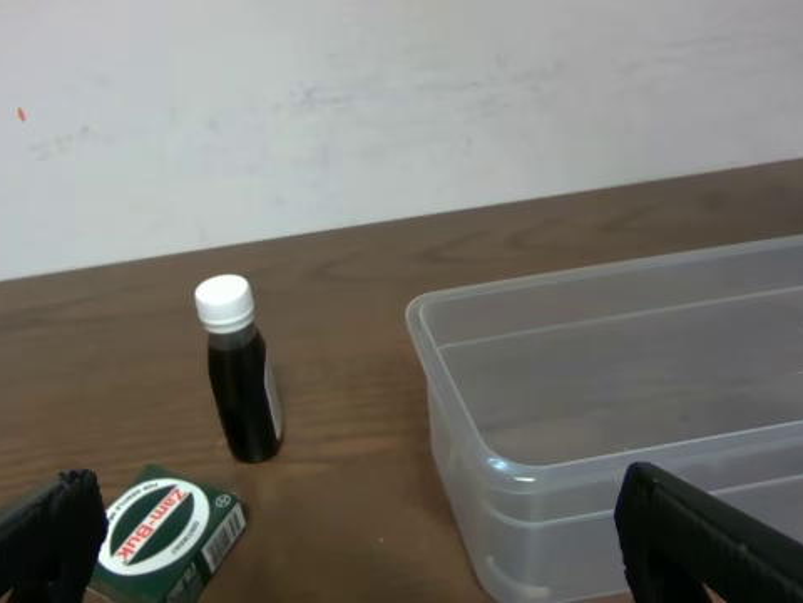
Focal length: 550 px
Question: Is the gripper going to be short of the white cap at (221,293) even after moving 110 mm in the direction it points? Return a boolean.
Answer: True

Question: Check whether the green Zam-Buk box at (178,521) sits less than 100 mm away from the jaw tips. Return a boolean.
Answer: False

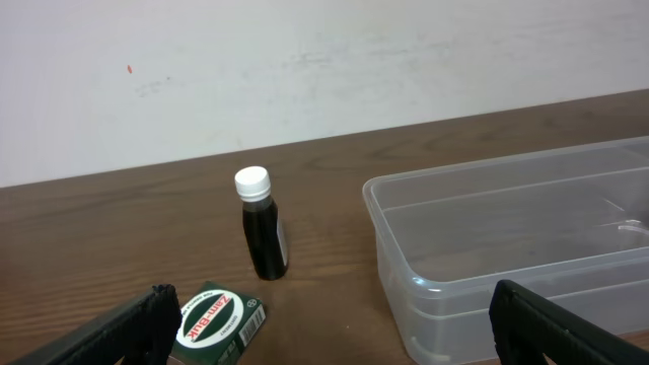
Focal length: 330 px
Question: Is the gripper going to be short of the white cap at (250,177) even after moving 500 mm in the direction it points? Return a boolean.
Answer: False

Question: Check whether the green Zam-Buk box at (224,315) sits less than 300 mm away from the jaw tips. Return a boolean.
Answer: True

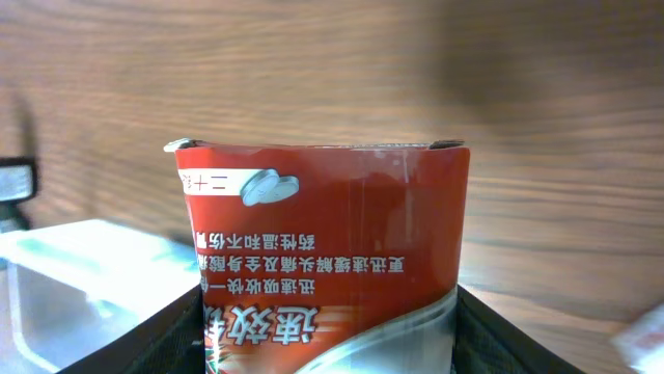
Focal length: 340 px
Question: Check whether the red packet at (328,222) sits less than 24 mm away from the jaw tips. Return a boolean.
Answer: False

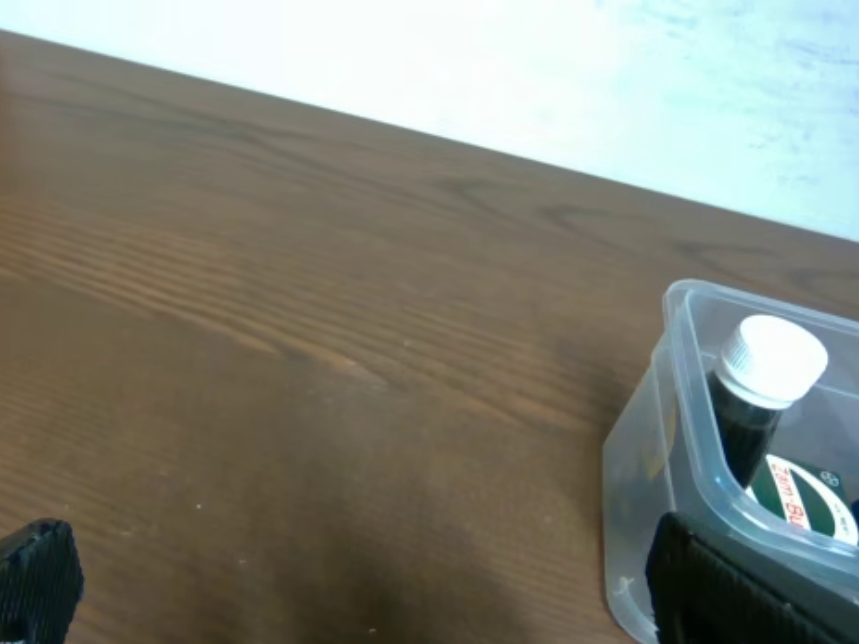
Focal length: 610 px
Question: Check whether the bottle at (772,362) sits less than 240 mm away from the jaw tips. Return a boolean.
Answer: True

